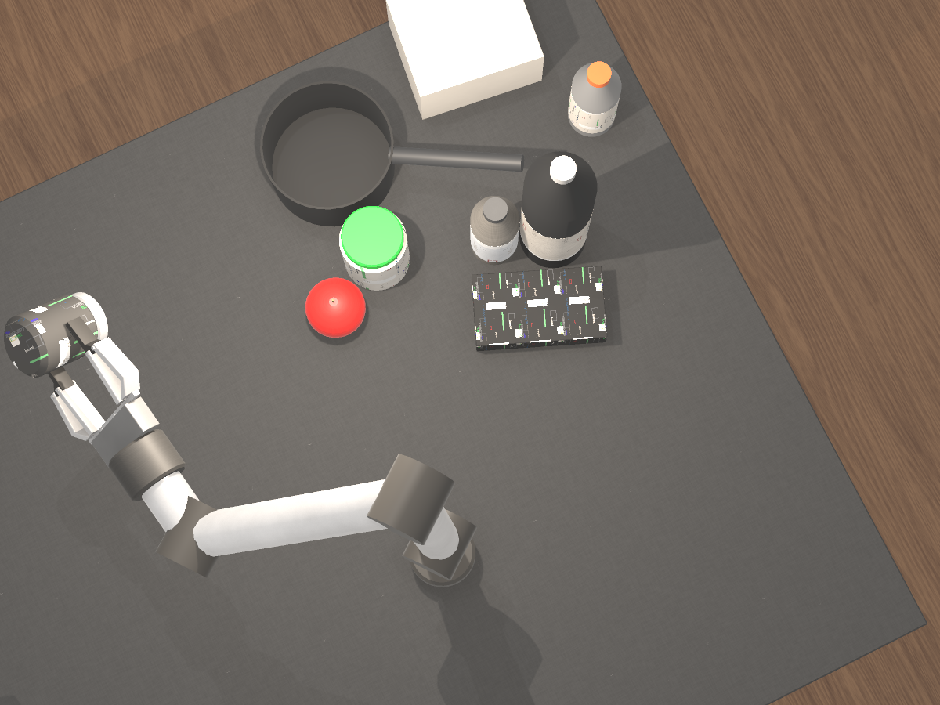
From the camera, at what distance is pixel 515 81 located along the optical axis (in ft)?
8.115

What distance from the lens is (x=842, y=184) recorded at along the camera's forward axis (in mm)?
3182

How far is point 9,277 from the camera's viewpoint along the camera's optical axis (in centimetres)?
246.1

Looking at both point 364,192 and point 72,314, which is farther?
point 364,192

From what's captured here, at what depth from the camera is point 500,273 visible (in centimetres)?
242.3

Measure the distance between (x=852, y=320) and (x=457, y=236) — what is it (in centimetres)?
94.1

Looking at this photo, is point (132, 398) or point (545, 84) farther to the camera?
point (545, 84)

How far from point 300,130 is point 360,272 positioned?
0.251 meters

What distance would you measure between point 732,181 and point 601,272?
2.724 feet

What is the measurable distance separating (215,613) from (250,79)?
3.810ft

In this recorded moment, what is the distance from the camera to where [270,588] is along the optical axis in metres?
2.384

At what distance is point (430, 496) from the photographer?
6.079 feet

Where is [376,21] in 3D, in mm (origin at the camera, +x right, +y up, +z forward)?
(-161, 569, 3240)

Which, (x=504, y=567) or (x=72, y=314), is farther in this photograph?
(x=504, y=567)

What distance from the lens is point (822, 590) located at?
238.1 cm

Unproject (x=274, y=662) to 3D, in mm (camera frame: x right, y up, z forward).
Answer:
(-246, -389, 2366)

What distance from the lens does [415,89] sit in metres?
2.444
